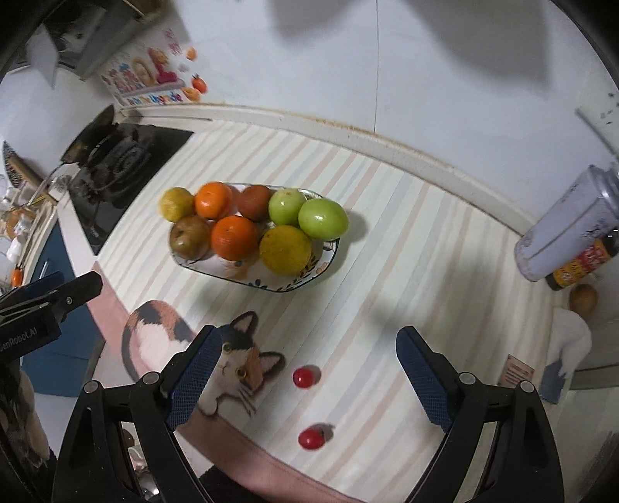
Q: Camera distance of the spot at (436, 112)?
A: approx. 24.6 centimetres
Q: which is deeper the spot at (357, 115) or the spot at (309, 115)
A: the spot at (309, 115)
Q: If you measured from the camera, would the spot at (412, 280) or the spot at (382, 141) be closer?
A: the spot at (412, 280)
Q: What's the range from the camera to the spot at (330, 456)?
A: approx. 22.4 centimetres
Q: The spot at (330, 456) and the spot at (412, 280): distance?
A: approx. 25.4 centimetres
Q: I'd like to know the distance between the spot at (382, 141) and the spot at (215, 436).
A: approx. 51.2 centimetres
Q: Between the spot at (357, 115) and the spot at (436, 112), what's the distance?
A: approx. 13.5 centimetres
Q: Tell me the distance from the viewpoint to the spot at (215, 436).
A: approx. 24.6 centimetres
